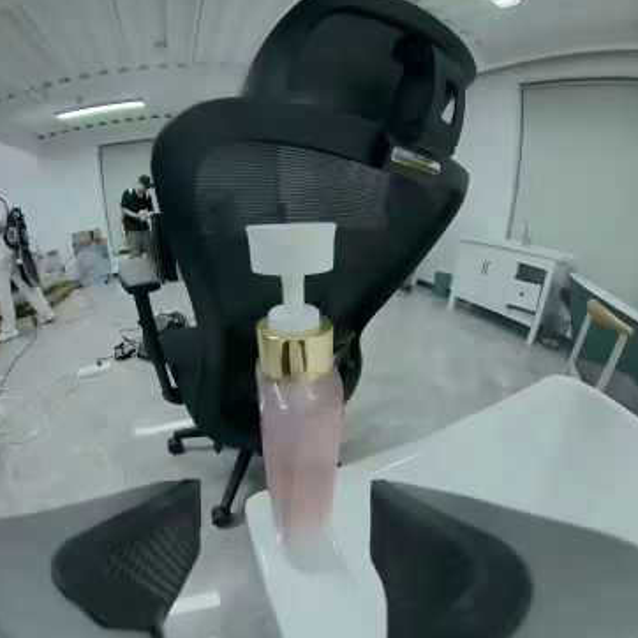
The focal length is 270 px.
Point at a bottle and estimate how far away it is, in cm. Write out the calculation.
Position in the image: (298, 381)
Endpoints: (259, 396), (342, 391)
Size in the image = √((342 - 259)² + (396 - 391)²) = 83 px
True size ≈ 4.1 cm
Distance = focal length × true size / size in the image = 270 × 4.1 / 83 = 13.3 cm
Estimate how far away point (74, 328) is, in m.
2.272
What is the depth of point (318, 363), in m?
0.123
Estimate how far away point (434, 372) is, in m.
1.491
